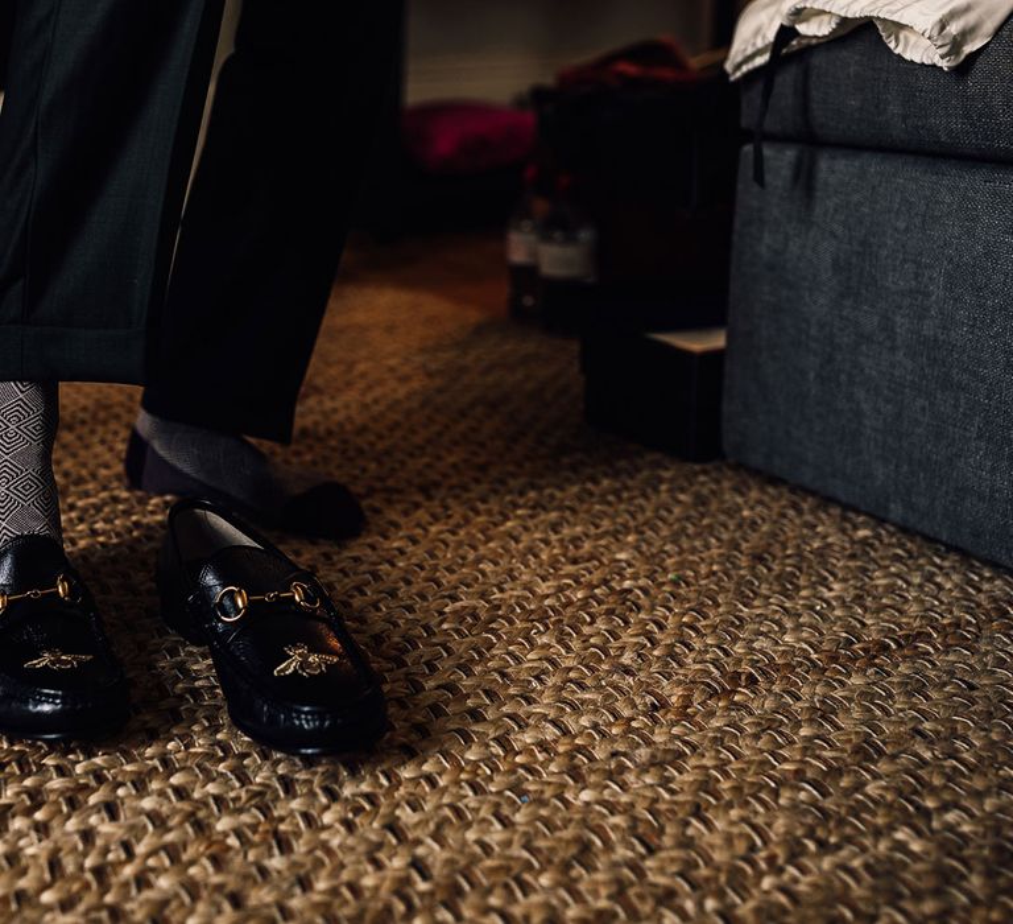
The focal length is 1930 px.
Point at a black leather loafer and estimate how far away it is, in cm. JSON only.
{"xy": [267, 634], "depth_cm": 139.4}
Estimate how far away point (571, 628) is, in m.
1.539
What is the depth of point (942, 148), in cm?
159.9
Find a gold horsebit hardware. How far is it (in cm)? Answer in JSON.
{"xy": [272, 597], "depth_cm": 142.3}
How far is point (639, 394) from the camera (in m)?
1.945
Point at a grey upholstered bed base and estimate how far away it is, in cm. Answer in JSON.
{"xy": [879, 335], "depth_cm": 169.2}
